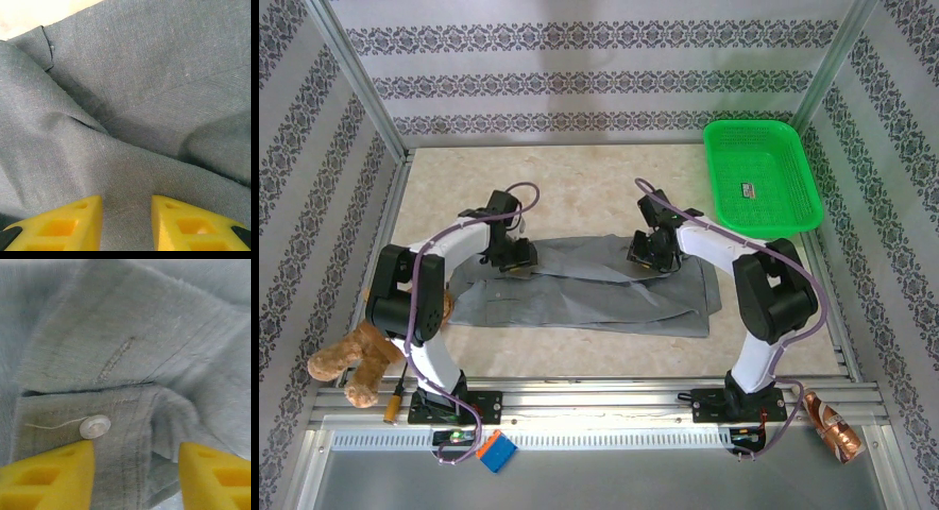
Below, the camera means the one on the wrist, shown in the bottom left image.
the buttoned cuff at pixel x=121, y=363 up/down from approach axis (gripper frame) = Up by 3.3 centimetres
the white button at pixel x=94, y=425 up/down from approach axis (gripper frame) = Up by 1.1 centimetres
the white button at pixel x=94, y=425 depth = 9.1 centimetres
